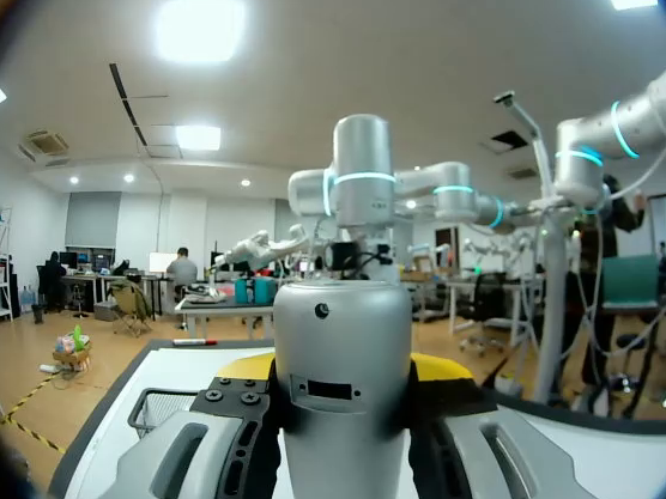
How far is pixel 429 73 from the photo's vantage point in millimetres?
1724

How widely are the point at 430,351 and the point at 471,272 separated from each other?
152.1 centimetres

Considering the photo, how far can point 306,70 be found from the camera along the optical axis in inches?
71.21

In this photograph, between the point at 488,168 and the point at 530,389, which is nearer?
the point at 530,389

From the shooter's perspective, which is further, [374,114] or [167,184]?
[167,184]

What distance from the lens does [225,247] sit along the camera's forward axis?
15.160 feet

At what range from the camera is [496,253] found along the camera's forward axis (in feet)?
10.455

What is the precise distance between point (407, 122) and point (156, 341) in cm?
301.5

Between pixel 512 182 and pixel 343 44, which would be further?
pixel 512 182

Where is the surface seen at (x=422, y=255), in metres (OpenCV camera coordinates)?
(1.678, 0.116, 4.588)

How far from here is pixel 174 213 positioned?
415.1 cm

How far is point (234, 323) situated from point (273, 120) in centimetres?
293.9

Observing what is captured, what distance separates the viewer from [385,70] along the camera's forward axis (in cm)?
176.2

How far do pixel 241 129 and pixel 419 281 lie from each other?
3685mm

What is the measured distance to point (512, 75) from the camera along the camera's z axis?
4.702ft

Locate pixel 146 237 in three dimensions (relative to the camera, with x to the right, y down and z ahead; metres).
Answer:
(-3.645, -0.221, 3.982)

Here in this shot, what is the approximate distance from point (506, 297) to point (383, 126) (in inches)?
115.35

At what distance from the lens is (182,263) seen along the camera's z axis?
3369 mm

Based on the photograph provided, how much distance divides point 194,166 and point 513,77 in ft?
14.293

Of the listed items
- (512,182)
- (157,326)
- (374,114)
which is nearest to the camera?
(374,114)

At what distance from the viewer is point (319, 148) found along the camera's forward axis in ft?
11.141

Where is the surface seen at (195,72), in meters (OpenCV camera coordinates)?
(-1.259, -1.569, 1.610)

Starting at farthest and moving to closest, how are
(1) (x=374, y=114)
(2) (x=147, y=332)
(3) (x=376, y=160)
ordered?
(2) (x=147, y=332) → (1) (x=374, y=114) → (3) (x=376, y=160)
